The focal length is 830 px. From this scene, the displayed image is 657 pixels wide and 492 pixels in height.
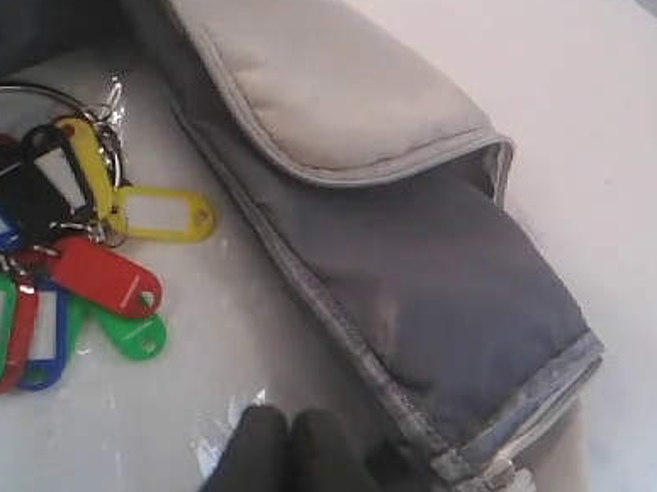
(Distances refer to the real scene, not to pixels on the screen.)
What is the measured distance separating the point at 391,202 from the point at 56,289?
0.151 m

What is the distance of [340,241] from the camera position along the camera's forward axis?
1.135 ft

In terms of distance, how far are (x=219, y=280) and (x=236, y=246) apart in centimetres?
1.8

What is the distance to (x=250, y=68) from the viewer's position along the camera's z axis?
35.6 centimetres

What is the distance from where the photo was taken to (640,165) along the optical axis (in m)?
0.581

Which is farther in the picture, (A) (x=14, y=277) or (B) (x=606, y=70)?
(B) (x=606, y=70)

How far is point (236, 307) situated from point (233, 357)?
2.2 cm

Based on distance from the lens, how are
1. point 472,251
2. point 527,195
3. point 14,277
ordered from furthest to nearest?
point 527,195
point 472,251
point 14,277

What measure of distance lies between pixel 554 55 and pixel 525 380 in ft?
1.088

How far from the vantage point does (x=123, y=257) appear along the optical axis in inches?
13.14

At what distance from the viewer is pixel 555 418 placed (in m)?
0.334

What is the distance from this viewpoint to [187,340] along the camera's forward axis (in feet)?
1.113

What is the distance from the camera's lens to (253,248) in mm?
365

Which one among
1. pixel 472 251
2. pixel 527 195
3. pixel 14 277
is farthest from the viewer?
pixel 527 195

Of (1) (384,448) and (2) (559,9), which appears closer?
(1) (384,448)

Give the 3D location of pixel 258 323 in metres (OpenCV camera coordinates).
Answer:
(-0.030, 0.033, 0.353)

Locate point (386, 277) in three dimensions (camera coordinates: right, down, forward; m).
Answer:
(0.023, 0.013, 0.337)

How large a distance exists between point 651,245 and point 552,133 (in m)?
0.096

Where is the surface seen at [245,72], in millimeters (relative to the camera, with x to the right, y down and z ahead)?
(-35, -74, 354)

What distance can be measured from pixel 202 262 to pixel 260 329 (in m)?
0.038

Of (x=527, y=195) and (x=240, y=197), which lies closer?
(x=240, y=197)

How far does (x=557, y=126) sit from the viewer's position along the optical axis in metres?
0.572

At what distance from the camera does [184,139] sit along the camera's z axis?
0.375m
